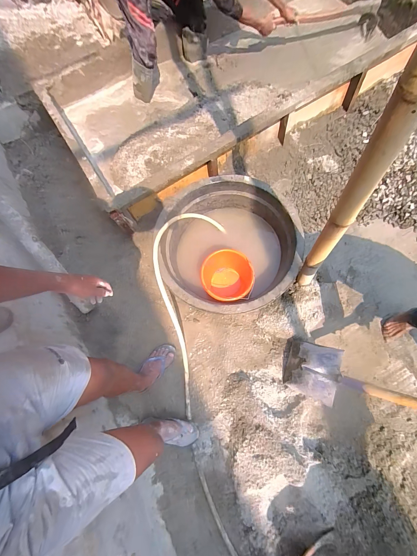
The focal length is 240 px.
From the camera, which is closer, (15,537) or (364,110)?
(15,537)

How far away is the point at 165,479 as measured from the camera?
3.538 ft

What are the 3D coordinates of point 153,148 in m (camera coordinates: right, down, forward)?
(-0.267, -0.637, 1.266)

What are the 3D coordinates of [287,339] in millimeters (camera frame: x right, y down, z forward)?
(406, 319, 1207)

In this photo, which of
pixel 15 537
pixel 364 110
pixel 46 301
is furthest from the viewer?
pixel 364 110

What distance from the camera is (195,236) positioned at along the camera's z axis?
140.8cm

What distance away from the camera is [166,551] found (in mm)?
961

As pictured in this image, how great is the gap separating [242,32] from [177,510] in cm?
248.5

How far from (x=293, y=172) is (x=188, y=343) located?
1.10 m

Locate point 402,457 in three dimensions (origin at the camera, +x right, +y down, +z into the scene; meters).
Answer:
(0.824, 0.766, 0.957)

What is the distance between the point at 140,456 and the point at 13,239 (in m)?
1.16

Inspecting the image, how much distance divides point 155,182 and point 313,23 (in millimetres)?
1166

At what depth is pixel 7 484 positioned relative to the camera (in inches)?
14.88

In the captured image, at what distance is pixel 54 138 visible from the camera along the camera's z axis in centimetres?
163.3

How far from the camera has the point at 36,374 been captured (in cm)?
52.3

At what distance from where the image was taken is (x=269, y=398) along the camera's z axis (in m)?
1.08

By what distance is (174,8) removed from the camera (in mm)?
1375

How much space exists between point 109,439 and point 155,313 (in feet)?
2.65

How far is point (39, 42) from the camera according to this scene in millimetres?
1583

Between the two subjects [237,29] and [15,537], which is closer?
[15,537]

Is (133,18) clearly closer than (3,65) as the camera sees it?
Yes

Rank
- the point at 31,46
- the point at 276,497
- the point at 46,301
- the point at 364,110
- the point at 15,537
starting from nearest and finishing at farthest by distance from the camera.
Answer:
1. the point at 15,537
2. the point at 276,497
3. the point at 46,301
4. the point at 364,110
5. the point at 31,46

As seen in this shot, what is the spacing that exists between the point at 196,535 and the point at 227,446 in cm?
38.1
